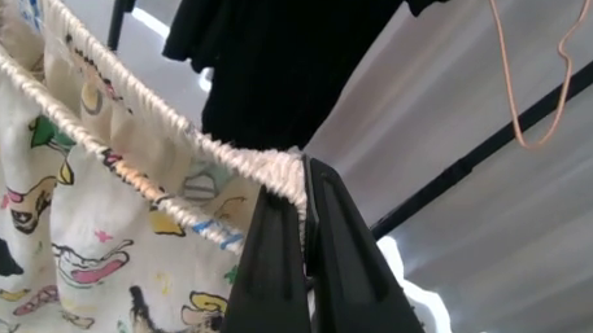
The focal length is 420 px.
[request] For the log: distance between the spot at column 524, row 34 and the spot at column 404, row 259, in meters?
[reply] roughly 0.787 m
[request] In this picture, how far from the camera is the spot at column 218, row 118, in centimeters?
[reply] Around 72.3 cm.
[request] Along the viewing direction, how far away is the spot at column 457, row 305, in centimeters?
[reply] The camera is 142.6 cm from the spot at column 457, row 305.
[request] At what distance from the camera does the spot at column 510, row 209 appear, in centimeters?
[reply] The spot at column 510, row 209 sits about 121.1 cm away.
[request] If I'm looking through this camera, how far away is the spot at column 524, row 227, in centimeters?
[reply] That's 120.7 cm.
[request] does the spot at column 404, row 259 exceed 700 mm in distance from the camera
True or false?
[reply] true
